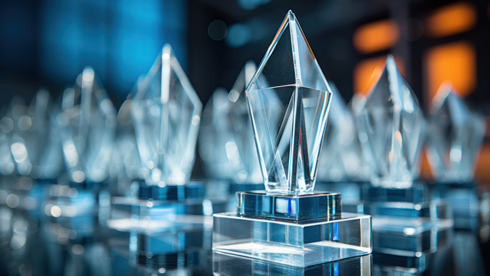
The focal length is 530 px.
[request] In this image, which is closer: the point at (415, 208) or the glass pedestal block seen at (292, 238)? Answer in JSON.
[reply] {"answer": "glass pedestal block seen at (292, 238)"}
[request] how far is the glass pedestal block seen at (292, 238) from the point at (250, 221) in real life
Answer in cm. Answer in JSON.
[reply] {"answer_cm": 5.2}
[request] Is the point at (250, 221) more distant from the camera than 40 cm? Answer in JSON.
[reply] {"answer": true}
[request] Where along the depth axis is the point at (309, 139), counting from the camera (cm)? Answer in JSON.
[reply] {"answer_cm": 52.3}
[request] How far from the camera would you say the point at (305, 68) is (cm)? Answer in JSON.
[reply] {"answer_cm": 52.1}
